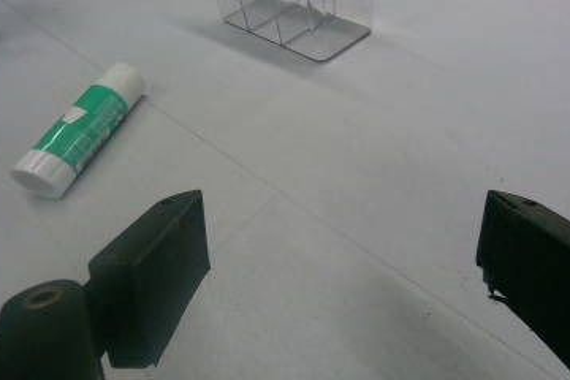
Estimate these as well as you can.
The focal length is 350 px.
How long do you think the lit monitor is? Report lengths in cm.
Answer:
I can't spot any lit monitor.
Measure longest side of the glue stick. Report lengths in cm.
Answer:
about 9.7 centimeters
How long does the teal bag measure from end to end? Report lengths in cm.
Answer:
I don't see the teal bag anywhere in the frame.
